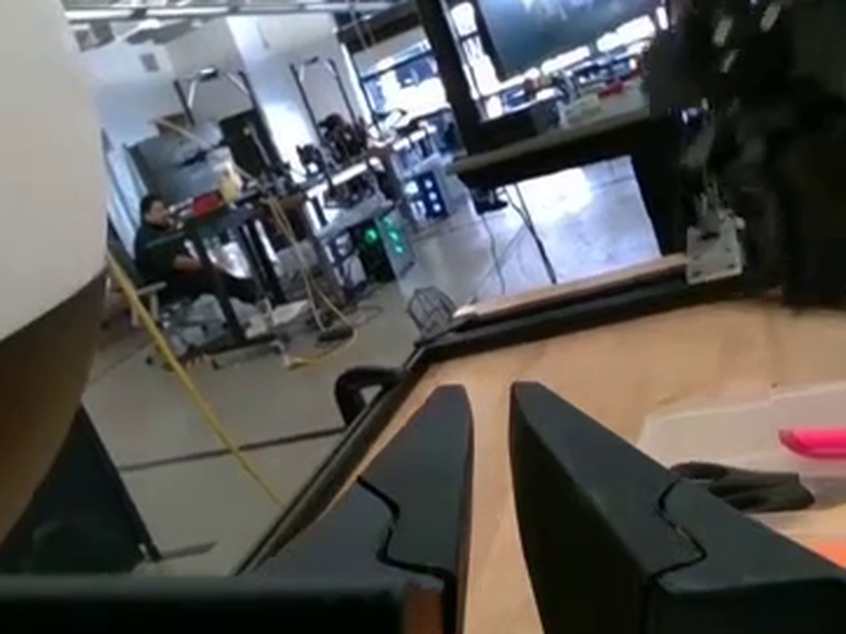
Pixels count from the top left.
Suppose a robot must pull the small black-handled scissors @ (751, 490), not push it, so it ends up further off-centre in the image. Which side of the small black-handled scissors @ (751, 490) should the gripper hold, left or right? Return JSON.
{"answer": "right"}
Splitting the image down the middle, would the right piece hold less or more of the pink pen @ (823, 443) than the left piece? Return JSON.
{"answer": "more"}
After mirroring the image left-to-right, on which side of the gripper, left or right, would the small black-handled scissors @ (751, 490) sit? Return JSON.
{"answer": "left"}
